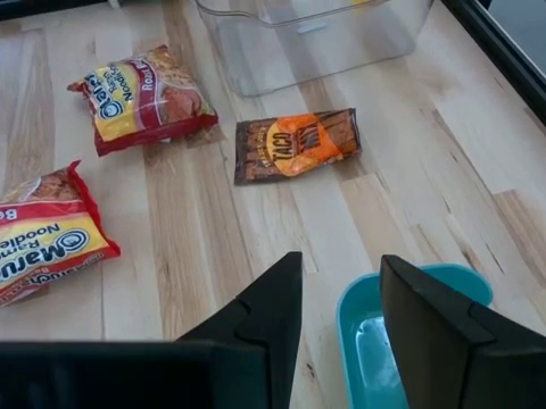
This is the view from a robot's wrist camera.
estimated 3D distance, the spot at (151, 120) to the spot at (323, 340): 9.9 inches.
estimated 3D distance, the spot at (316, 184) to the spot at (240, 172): 2.9 inches.
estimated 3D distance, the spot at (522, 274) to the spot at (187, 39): 17.7 inches.
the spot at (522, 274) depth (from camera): 11.3 inches.
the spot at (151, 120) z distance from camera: 14.2 inches.
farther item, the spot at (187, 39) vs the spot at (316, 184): The spot at (187, 39).
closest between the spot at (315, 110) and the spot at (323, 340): The spot at (323, 340).
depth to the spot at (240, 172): 14.3 inches.
